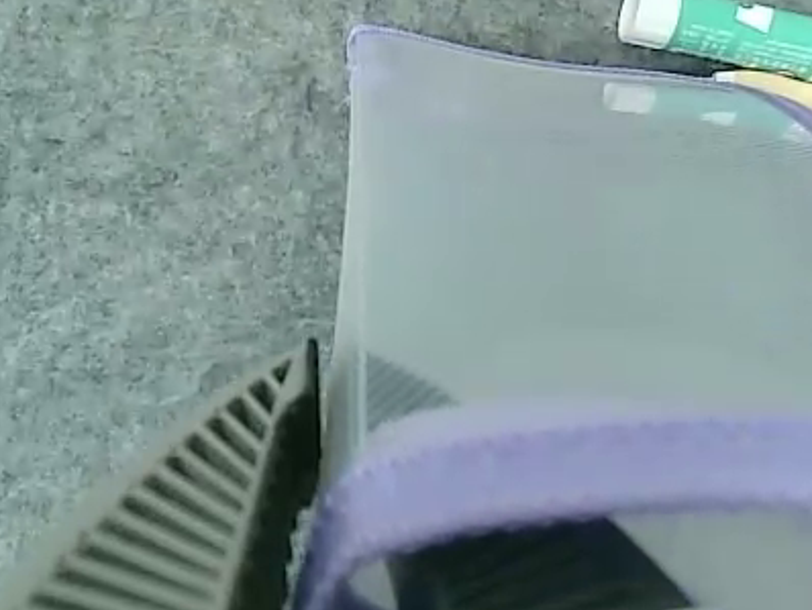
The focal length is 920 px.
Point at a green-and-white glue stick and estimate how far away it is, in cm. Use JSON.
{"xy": [666, 17], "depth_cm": 28.0}
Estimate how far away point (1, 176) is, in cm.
26.1
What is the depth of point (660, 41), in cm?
28.4
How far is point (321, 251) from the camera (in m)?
0.268
